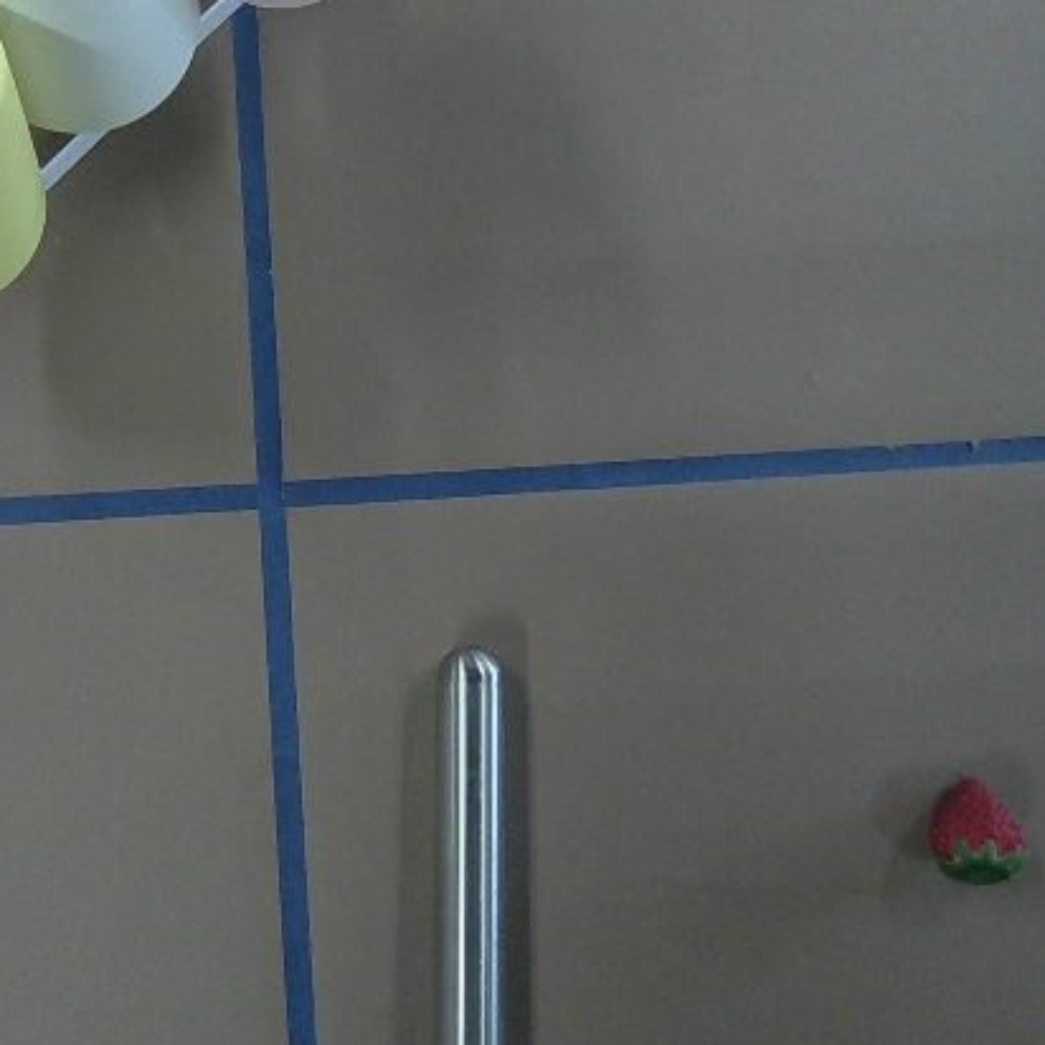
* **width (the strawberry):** 3 cm.
